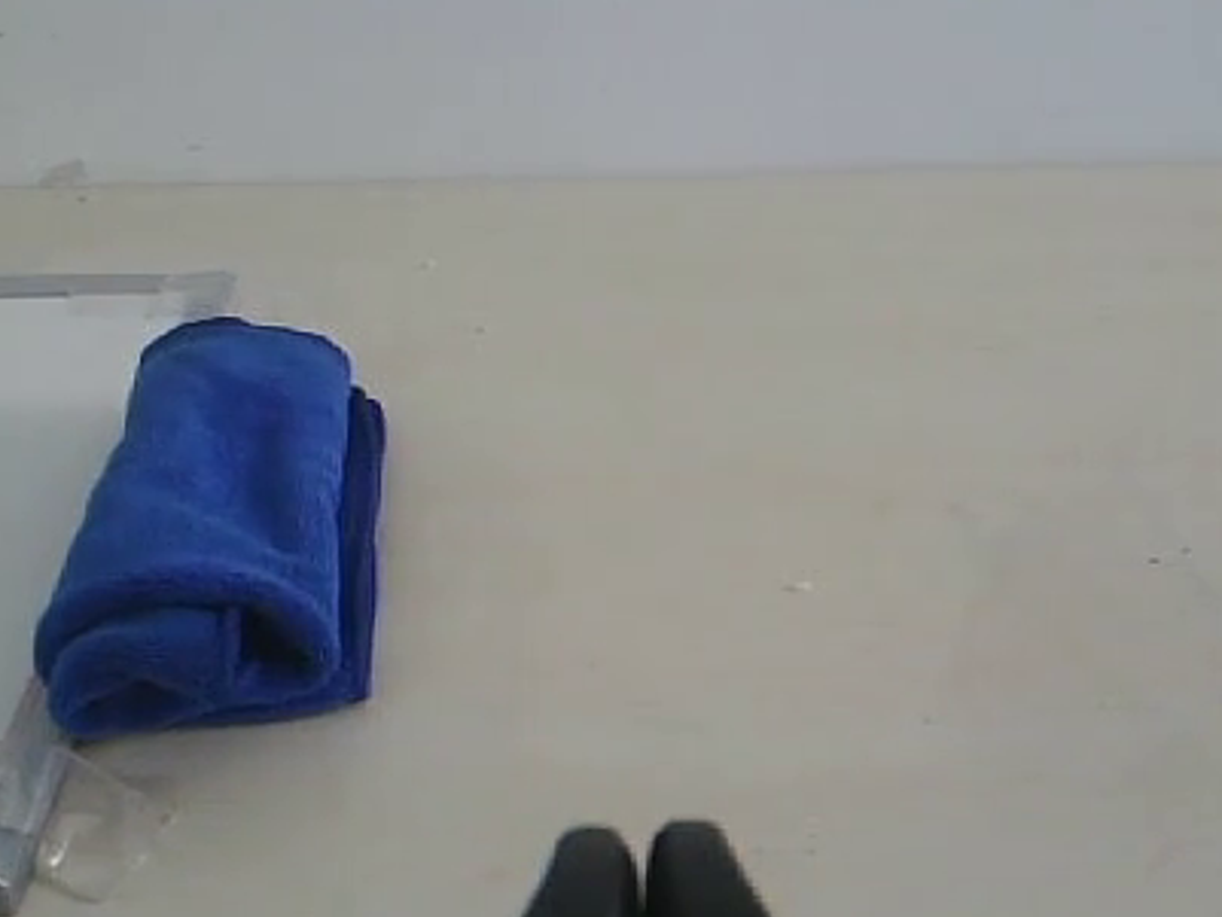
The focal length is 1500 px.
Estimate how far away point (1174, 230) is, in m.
0.612
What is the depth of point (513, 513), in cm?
45.4
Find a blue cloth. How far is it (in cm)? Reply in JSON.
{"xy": [217, 580], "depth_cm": 35.7}
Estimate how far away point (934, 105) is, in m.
0.639
